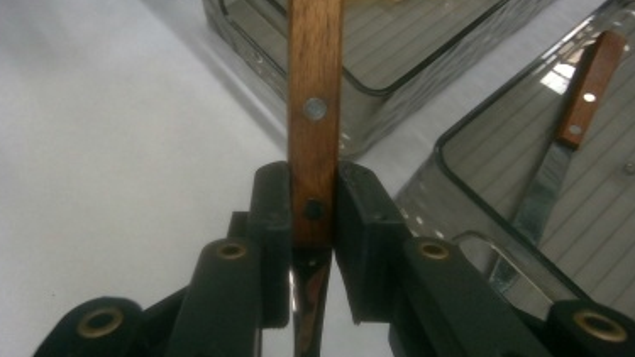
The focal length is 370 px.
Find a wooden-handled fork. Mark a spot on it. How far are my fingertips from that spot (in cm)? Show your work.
Where the fingertips would meet: pixel (308, 187), depth: about 11.2 cm
Wooden-handled fork: pixel (314, 65), depth: about 8.1 cm
Ahead = object depth - fingertip depth = 8.1 - 11.2 = -3.1 cm
Right of the fingertips: about -0.1 cm
Down from the fingertips: about -2.9 cm
Distance = sqrt(ahead^2 + right^2 + down^2) = sqrt((-3.1)^2 + (-0.1)^2 + (-2.9)^2) = 4.2 cm
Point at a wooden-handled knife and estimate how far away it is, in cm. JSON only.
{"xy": [571, 132], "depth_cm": 21.5}
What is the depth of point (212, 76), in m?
0.248
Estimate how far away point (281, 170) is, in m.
0.088
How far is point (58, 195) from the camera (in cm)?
21.7
